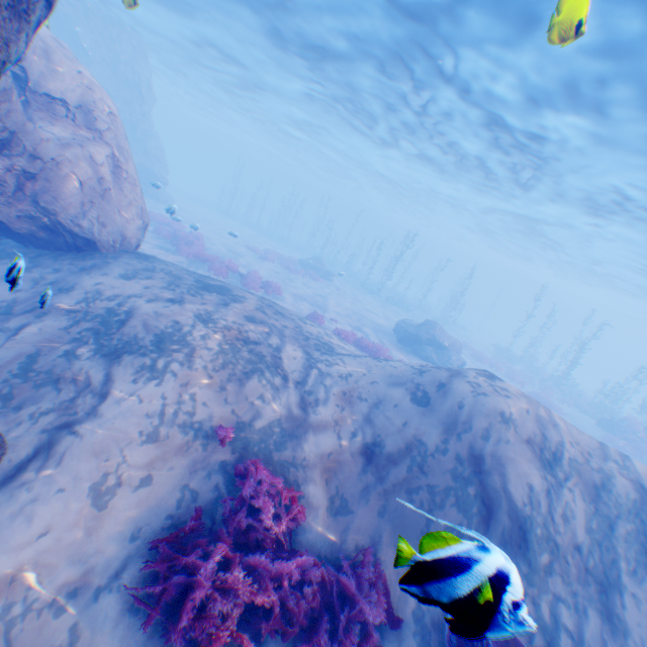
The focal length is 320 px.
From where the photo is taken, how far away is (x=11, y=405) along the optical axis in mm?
4867

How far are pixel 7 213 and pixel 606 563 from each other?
542 inches

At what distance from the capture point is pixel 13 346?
5812mm

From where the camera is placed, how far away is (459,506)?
547cm

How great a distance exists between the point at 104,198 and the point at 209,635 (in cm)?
1010

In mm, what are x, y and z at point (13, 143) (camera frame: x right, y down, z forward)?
(-6768, -3942, 7066)

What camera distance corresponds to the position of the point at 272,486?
4.98 m

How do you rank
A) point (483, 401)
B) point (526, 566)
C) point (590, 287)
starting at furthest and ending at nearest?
point (590, 287) > point (483, 401) > point (526, 566)

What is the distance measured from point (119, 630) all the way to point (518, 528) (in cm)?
585

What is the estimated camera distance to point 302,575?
4234 mm

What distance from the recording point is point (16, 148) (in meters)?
7.12

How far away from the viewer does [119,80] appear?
28.8 m

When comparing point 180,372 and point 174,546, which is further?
point 180,372

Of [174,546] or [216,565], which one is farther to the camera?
[174,546]

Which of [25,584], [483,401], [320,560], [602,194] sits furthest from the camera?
[602,194]

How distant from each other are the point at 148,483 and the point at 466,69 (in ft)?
57.0

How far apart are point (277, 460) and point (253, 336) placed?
121 inches

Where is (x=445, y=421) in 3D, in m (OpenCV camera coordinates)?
(2.41, 1.93, 6.40)

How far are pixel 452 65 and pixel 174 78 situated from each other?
39605 millimetres

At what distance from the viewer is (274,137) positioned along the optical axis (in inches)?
1858

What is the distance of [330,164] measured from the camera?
47344 mm

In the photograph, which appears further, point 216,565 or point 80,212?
point 80,212

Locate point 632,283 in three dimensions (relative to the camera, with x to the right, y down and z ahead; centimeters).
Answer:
(3306, -427, 3462)
